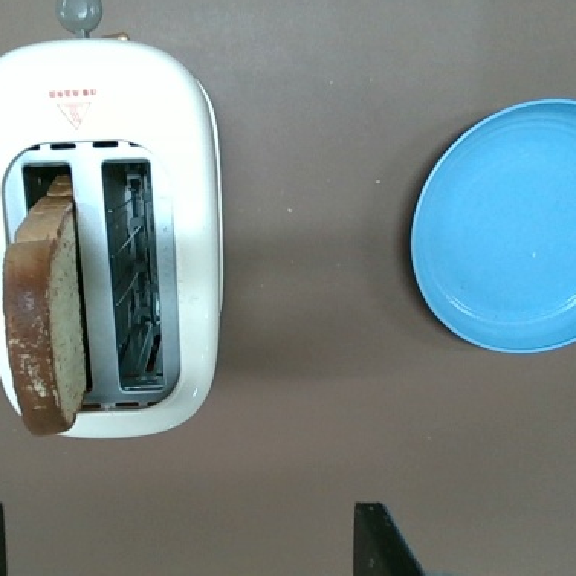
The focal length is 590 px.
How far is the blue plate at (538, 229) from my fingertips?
From the fingertips, the distance to the blue plate at (538, 229) comes to 425 mm.
